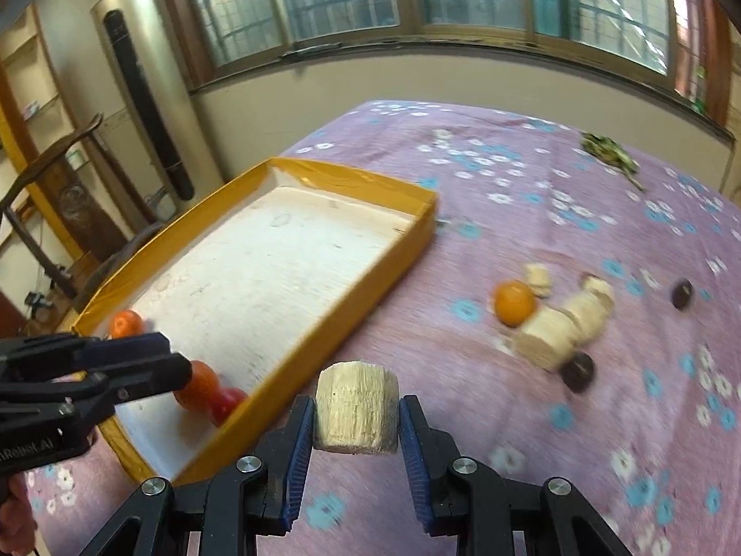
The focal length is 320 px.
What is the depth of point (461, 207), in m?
0.30
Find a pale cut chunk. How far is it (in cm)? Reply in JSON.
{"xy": [356, 414], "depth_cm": 10.2}
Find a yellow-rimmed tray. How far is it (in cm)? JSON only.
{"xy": [410, 194], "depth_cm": 27.7}
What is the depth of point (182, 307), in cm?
27.3
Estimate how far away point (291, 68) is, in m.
1.14
